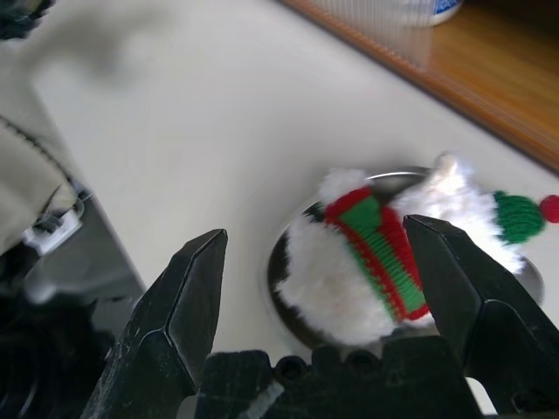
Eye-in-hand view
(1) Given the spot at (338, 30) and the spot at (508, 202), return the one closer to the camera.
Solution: The spot at (508, 202).
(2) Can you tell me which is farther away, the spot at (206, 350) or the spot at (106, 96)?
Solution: The spot at (106, 96).
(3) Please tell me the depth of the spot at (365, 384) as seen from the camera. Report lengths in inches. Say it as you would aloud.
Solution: Two inches.
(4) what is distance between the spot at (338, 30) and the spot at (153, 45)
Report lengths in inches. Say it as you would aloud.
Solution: Nine inches.
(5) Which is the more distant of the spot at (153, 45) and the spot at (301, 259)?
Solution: The spot at (153, 45).
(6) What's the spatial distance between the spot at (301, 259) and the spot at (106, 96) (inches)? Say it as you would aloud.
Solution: Twelve inches.
